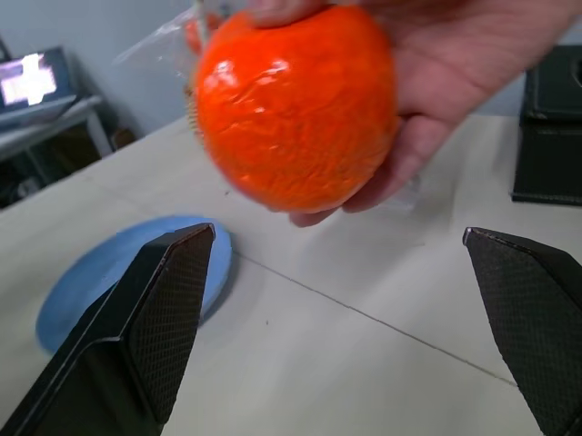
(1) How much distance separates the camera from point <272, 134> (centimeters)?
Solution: Somewhere near 10.3cm.
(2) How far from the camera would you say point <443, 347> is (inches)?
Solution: Roughly 9.7in.
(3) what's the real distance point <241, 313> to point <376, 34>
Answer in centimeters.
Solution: Straight line: 25.4cm.
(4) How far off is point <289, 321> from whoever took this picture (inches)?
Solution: It's about 11.6in away.
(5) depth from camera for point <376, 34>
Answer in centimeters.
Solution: That's 10.7cm.
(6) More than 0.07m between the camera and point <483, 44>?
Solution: yes
